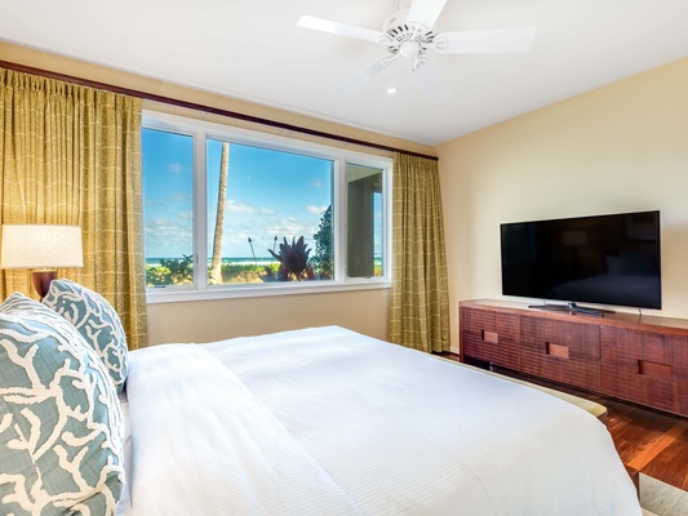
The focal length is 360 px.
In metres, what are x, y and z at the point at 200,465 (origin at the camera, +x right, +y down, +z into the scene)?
(-0.34, 0.49, 0.85)

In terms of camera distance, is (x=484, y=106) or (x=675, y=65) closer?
(x=675, y=65)

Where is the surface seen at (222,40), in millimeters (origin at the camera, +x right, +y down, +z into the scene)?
(-762, -1370, 2283)

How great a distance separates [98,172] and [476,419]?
8.87ft

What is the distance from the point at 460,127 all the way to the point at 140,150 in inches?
117

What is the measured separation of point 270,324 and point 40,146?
2.03m

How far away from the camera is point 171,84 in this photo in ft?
9.20

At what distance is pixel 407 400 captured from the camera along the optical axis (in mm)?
1246

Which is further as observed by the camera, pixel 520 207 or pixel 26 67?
pixel 520 207

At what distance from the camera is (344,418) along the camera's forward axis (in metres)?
1.11

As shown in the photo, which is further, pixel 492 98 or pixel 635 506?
pixel 492 98

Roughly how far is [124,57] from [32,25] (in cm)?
47

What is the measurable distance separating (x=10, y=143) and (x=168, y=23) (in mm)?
1207

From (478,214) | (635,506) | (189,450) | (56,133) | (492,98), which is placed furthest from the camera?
(478,214)

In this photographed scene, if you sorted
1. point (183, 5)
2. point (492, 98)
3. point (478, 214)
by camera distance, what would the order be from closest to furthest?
point (183, 5)
point (492, 98)
point (478, 214)

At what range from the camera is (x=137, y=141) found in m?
2.59

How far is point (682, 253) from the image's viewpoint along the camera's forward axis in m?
2.49

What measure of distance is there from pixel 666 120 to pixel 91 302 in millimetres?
3710

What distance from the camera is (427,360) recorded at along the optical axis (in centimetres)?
174

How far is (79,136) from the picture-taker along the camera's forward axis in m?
2.41

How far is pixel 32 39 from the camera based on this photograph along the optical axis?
2252 millimetres

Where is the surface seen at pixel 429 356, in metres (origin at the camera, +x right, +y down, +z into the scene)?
(0.43, 0.50, 1.82)

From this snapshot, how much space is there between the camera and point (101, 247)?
247 centimetres
